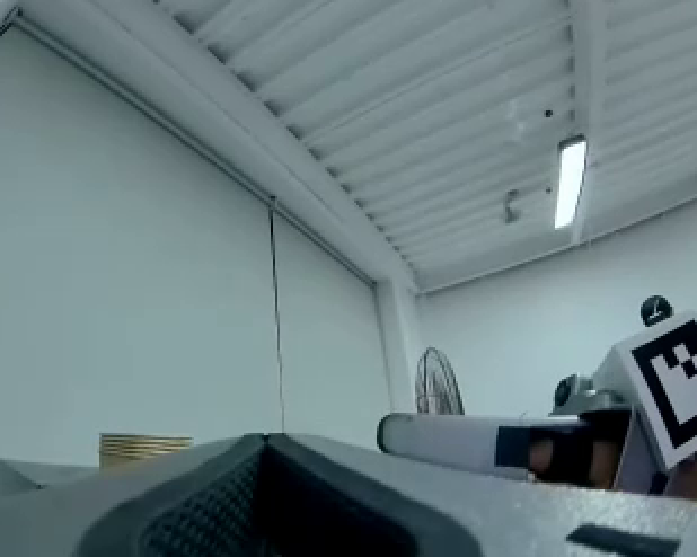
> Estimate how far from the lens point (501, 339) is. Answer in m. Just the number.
4.002
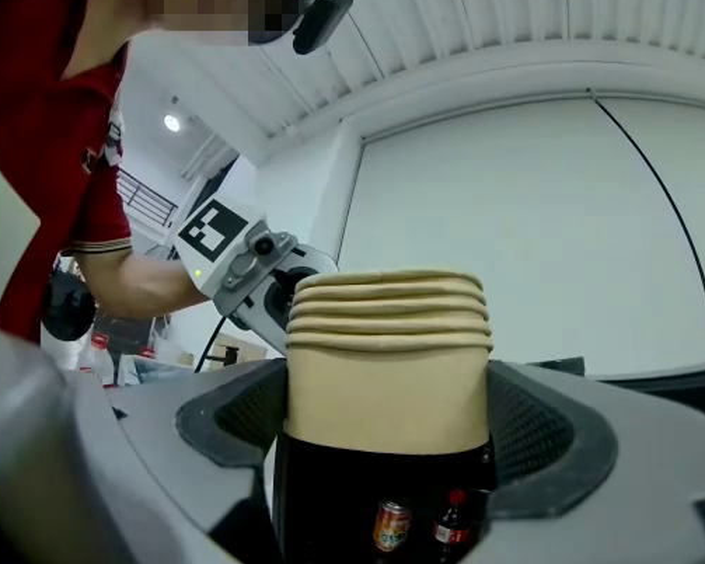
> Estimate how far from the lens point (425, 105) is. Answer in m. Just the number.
1.147
